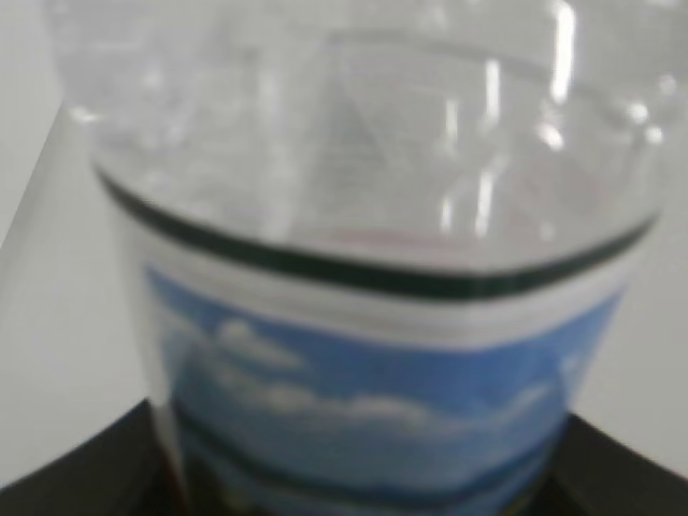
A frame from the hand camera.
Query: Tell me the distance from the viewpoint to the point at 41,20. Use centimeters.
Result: Maybe 39.0 centimeters.
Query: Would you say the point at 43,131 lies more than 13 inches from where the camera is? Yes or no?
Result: yes
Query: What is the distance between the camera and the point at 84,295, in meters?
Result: Close to 0.383 meters.
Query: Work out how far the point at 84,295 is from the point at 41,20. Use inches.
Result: Roughly 8.0 inches.
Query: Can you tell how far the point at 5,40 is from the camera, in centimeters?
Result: The point at 5,40 sits about 35.4 centimeters away.
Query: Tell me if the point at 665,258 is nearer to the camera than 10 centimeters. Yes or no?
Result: no
